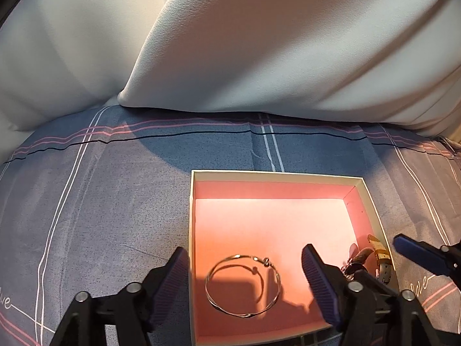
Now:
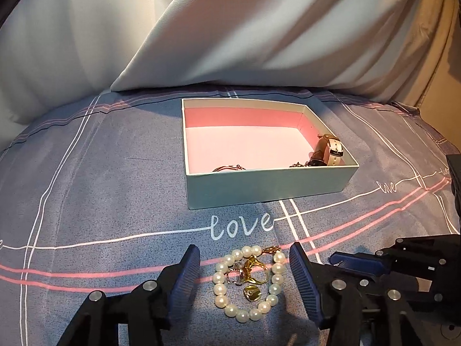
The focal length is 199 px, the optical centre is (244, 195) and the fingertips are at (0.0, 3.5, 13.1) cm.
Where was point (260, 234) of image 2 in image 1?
out of view
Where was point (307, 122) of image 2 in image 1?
[358, 200]
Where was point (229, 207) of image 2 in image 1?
out of view
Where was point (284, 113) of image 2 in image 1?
[331, 186]
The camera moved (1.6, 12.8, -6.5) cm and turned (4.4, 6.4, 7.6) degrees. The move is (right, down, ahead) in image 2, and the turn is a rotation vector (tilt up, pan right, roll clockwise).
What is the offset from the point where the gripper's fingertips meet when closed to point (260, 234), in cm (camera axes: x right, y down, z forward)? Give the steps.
In image 1: out of view, so can't triangulate
Depth by eye ≈ 18.4 cm
Right of the camera = (x - centre x) * depth / focal length = (260 - 244) * 18.4 / 199 = 1.5 cm
Down from the camera = (y - centre y) * depth / focal length = (234 - 195) * 18.4 / 199 = 3.6 cm
From the fingertips = (right, down, depth) - fingertips = (1.5, 3.6, 18.4) - (0.0, 3.5, 13.1) = (1.5, 0.1, 5.3) cm
Between the fingers? no
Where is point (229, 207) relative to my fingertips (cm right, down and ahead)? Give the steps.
In image 1: out of view, so can't triangulate
Depth by eye ≈ 19.6 cm
Right of the camera = (x - centre x) * depth / focal length = (229 - 244) * 19.6 / 199 = -1.5 cm
Down from the camera = (y - centre y) * depth / focal length = (207 - 195) * 19.6 / 199 = 1.2 cm
From the fingertips = (right, down, depth) - fingertips = (-1.5, 1.2, 19.6) - (0.0, 3.5, 13.1) = (-1.5, -2.3, 6.5) cm
Between the fingers? no
